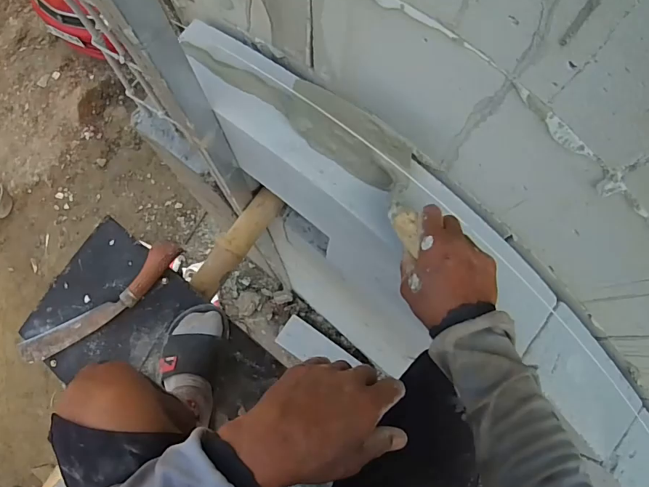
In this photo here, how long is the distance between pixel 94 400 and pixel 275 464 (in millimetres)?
151

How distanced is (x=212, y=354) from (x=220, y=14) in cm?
51.9

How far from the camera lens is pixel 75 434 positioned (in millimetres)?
281

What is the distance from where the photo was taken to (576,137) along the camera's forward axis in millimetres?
306

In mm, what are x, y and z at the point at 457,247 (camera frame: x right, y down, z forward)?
(121, 1, 395)

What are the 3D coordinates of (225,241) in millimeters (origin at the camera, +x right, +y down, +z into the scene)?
(-188, -5, 839)

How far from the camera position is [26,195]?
9.579 ft

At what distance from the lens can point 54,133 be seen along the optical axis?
3.034m

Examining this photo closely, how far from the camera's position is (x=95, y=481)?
0.274 metres

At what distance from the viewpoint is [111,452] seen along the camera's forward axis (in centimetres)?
27.8

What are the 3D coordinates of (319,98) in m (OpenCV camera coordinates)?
(0.000, -0.146, 0.436)

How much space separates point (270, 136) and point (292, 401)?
1.046ft

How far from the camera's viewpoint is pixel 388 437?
31.5cm

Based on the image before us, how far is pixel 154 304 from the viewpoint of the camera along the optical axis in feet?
2.440

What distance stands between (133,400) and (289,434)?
0.136m

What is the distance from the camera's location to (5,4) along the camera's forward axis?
11.290 feet

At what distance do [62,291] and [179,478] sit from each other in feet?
2.069
